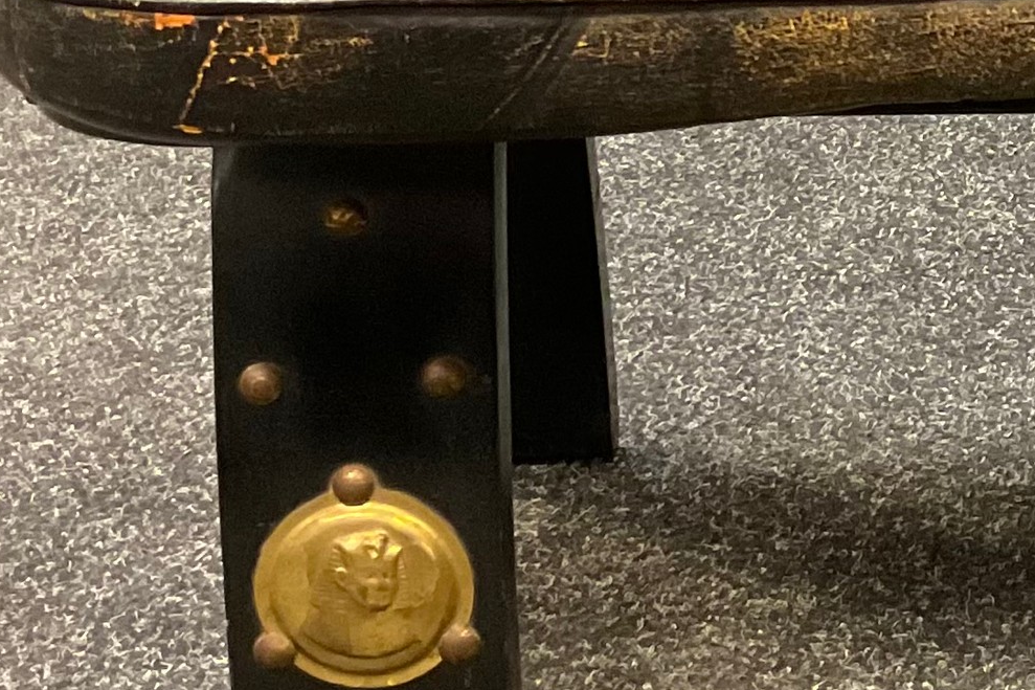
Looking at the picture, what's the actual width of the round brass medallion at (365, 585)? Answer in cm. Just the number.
5.6
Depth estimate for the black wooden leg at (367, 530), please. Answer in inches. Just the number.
46.2
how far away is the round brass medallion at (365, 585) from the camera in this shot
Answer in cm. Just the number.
117.5
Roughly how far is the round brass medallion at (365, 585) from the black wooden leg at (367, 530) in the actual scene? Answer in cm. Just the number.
1.5
